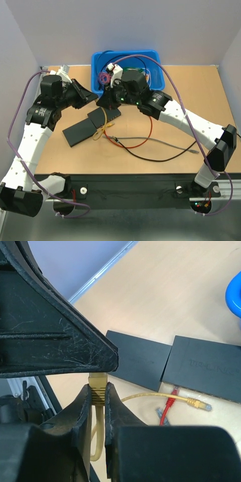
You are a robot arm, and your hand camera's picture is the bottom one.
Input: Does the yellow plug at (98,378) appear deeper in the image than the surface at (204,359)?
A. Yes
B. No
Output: B
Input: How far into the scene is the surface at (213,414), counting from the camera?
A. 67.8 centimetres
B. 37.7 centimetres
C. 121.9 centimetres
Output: B
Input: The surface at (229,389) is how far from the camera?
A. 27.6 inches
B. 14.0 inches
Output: B
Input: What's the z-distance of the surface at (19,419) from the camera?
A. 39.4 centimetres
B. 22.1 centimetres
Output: A
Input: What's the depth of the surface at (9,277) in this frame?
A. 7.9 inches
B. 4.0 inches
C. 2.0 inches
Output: B
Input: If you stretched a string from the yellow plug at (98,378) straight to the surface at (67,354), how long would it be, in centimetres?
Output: 2.8 centimetres.
